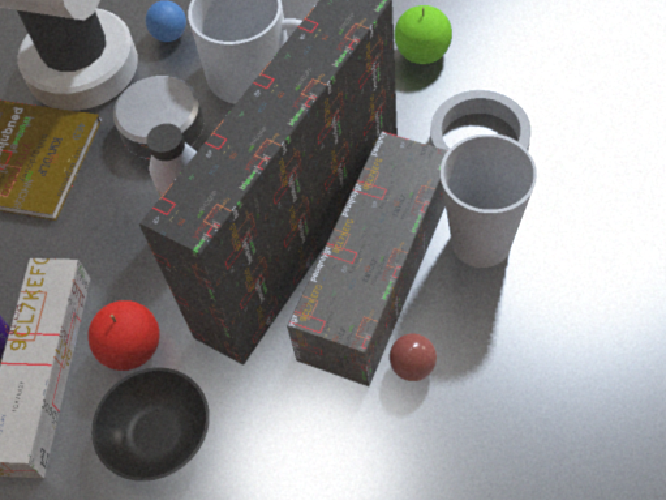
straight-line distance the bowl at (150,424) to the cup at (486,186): 35.7 centimetres
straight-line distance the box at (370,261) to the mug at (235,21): 34.8 centimetres
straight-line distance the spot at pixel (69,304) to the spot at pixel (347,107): 29.7 centimetres
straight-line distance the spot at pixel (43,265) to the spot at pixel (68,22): 24.1 centimetres
